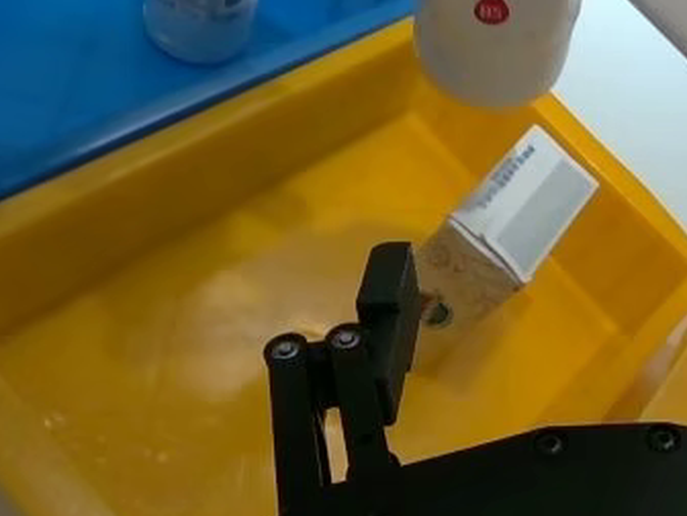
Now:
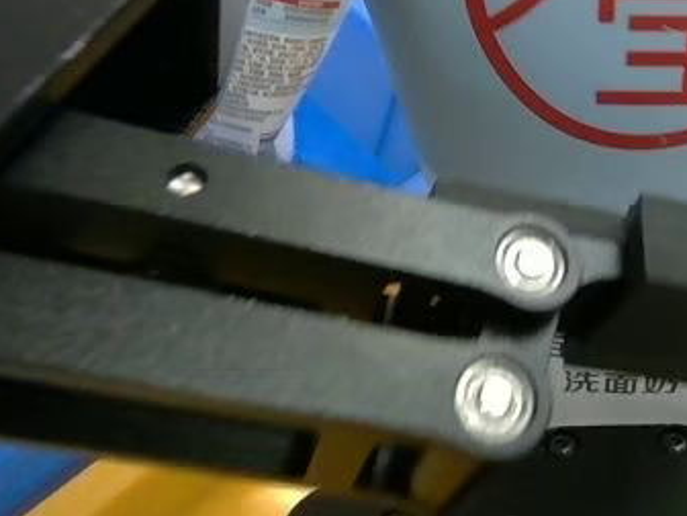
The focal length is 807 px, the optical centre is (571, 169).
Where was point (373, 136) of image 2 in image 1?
[327, 1]
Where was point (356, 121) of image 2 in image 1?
out of view
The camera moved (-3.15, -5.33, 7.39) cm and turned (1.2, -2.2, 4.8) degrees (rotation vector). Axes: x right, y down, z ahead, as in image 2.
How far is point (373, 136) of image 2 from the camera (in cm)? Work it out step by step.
Same point in image 1: (327, 1)
Lens distortion: small
With the camera's turn undone = (327, 1) rotated by (-1.2, 2.2, -4.8) degrees = (349, 40)
Disparity in y = 40 - 136 = -96 px
Pixels from centre = 40 - 169 = -129 px
Depth = (focal length * move down - pixels from centre * move ahead) / disparity = (807 * (-5.33) - (-129) * 7.39) / (-96) = (-4301.31 - (-953.31)) / (-96) = -3348 / (-96) = 34.9 cm
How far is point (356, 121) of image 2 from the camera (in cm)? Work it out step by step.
Same point in image 1: out of view, so can't triangulate
Depth ~ 34.9 cm
